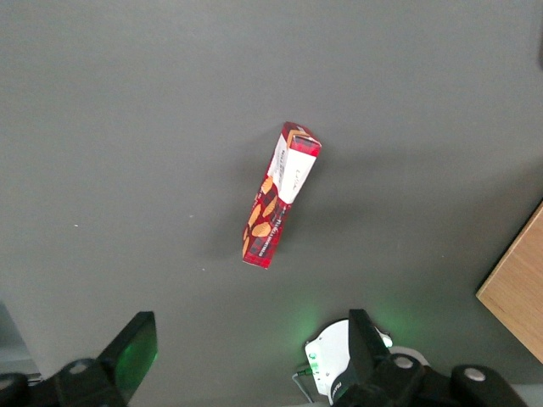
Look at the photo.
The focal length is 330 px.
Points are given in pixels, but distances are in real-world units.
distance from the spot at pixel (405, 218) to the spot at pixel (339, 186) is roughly 0.145 m
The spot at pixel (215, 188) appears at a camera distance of 0.568 m.
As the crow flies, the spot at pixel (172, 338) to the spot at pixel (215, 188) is 0.356 m.
